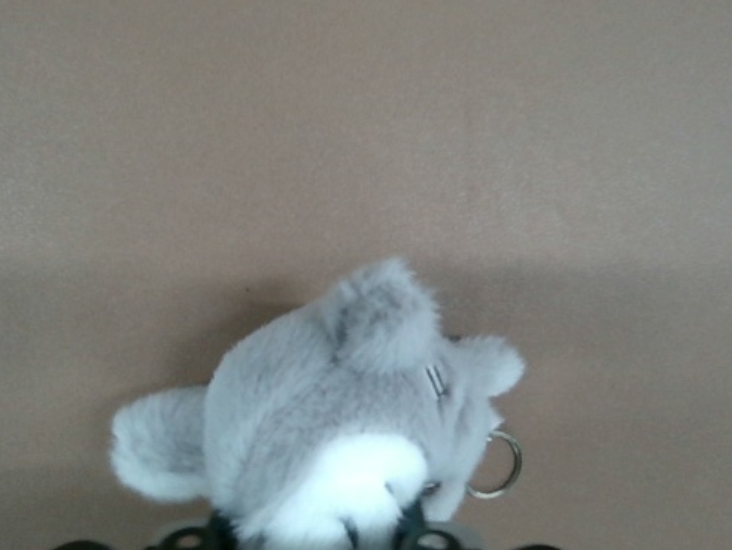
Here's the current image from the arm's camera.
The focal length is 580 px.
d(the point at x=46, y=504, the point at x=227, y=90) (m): 0.14
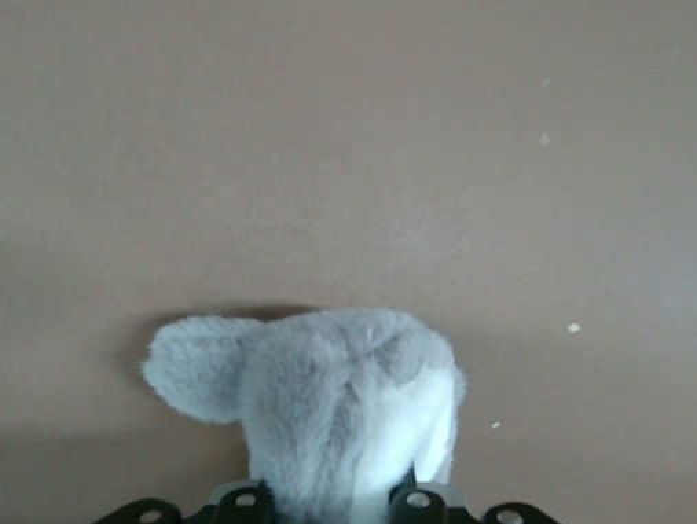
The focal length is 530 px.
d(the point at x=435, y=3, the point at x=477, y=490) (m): 0.20
